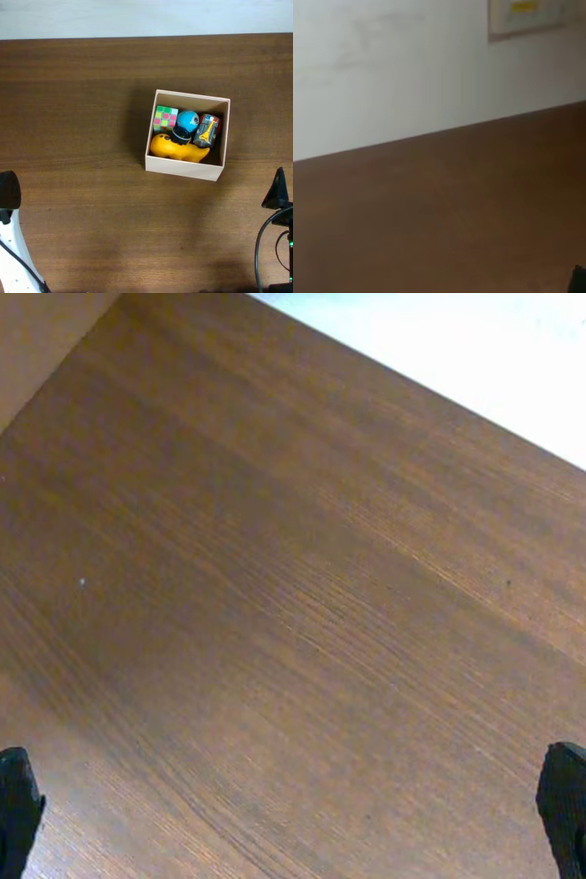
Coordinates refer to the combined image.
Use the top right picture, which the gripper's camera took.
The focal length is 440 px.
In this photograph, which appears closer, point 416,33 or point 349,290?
point 349,290

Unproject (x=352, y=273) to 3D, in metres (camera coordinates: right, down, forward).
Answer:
(-0.086, 0.127, 0.431)

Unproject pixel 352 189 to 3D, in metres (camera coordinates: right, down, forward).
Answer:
(-0.114, 0.056, 0.568)

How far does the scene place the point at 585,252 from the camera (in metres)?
0.46

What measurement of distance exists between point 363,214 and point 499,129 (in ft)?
0.93

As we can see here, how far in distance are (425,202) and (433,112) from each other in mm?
197

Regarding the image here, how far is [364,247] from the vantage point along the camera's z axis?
0.47m

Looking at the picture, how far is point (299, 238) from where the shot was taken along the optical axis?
479mm

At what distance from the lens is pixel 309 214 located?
51.9cm

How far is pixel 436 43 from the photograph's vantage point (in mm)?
651

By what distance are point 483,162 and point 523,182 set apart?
68 mm

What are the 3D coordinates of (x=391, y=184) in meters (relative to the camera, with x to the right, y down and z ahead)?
(-0.064, 0.050, 0.576)

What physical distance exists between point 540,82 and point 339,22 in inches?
13.39

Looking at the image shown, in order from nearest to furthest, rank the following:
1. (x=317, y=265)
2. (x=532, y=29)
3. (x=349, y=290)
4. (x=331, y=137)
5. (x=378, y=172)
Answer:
(x=349, y=290), (x=317, y=265), (x=378, y=172), (x=331, y=137), (x=532, y=29)

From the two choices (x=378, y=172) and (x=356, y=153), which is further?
(x=356, y=153)

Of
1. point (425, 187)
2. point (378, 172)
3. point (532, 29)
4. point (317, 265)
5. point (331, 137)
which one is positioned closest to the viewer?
point (317, 265)

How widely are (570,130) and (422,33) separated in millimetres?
259

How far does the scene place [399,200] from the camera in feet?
1.79

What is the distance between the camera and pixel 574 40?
0.74m

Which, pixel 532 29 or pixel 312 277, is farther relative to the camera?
pixel 532 29

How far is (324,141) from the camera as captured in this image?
25.45 inches

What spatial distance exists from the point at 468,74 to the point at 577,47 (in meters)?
0.18

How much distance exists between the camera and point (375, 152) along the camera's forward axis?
66.0cm
